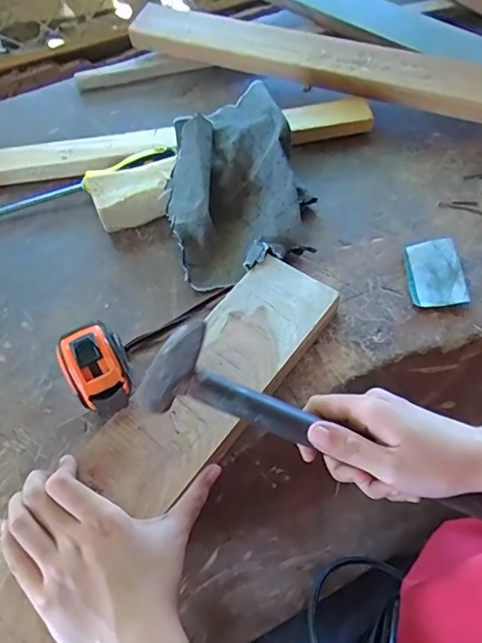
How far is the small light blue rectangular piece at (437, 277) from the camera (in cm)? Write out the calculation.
Edges: (428, 240), (440, 308)
True span ≈ 6.3 cm
Span in pixels = √((440 − 428)² + (308 − 240)²) = 69 px
Focal length ≈ 500 px
Depth = focal length × true span ÷ span in pixels = 500 × 6.3 ÷ 69 = 45.7 cm
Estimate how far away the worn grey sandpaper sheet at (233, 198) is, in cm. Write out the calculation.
Edges: (176, 118), (238, 280)
True span ≈ 17.5 cm
Span in pixels = √((238 − 176)² + (280 − 118)²) = 173 px
Depth = focal length × true span ÷ span in pixels = 500 × 17.5 ÷ 173 = 50.6 cm
